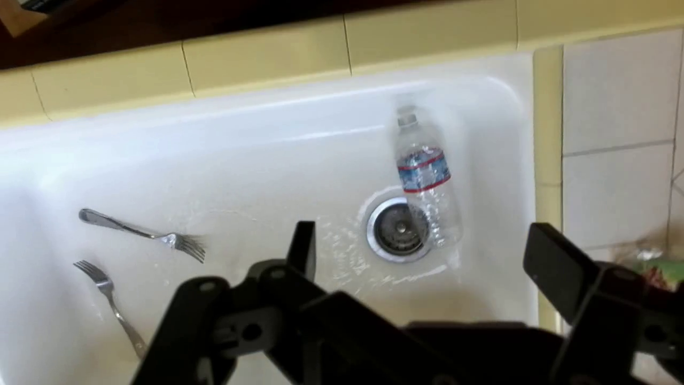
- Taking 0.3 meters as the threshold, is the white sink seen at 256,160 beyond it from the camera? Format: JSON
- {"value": true}
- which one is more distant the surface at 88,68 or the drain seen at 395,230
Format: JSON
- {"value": "drain seen at 395,230"}
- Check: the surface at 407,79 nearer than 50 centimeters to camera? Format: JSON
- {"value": true}
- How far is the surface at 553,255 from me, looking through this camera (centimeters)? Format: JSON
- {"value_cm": 13.9}
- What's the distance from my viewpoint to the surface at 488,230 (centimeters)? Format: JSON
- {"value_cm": 56.5}
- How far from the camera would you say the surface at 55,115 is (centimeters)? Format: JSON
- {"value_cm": 39.8}
